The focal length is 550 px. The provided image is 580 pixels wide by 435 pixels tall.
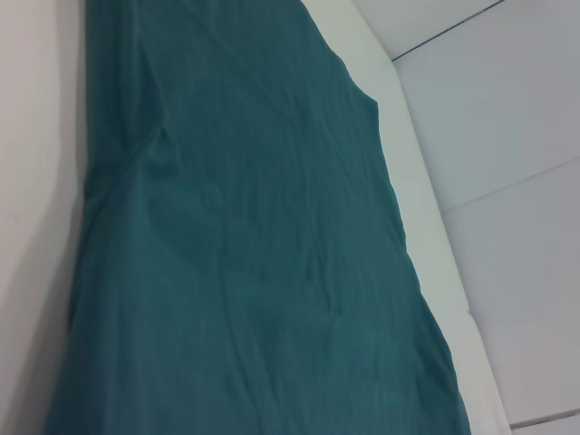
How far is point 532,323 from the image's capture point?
2.784ft

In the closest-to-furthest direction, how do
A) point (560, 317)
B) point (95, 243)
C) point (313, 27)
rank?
point (95, 243) → point (313, 27) → point (560, 317)

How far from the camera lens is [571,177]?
0.88m

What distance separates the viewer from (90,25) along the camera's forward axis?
304 mm

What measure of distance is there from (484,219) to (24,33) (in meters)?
0.83

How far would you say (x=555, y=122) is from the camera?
0.93 meters

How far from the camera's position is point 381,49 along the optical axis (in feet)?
3.62

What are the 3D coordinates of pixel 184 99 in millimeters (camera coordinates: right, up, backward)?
(-64, 79, -357)

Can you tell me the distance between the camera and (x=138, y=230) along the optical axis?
25.5 cm

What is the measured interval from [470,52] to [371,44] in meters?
0.20

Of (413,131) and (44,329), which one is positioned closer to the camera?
(44,329)

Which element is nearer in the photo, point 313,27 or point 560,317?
point 313,27

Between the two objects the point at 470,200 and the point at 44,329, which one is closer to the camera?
the point at 44,329

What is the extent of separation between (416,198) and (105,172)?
0.67 meters

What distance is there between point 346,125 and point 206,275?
16.06 inches

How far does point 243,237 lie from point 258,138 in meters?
0.11

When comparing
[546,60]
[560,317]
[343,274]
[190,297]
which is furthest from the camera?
[546,60]

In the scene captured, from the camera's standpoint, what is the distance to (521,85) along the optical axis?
985 mm

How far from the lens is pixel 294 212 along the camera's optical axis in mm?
435

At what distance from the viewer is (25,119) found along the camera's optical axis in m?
0.24

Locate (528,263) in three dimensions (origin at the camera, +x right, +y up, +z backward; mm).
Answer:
(387, -67, -881)

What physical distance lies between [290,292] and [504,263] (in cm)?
63.4

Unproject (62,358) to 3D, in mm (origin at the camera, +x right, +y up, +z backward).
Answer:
(-84, -52, -211)
